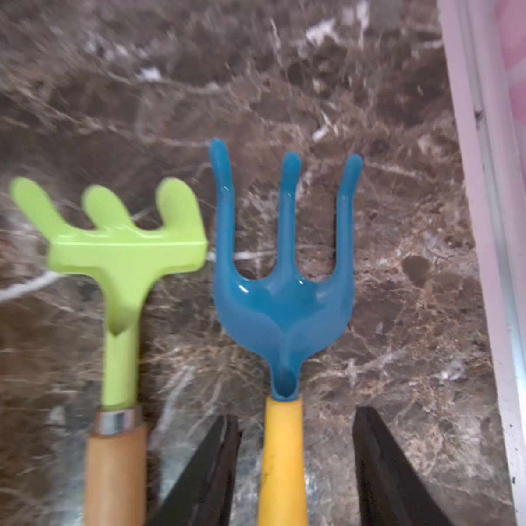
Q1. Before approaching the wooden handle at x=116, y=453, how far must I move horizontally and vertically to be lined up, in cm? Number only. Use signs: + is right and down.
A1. -7.6, 3.2

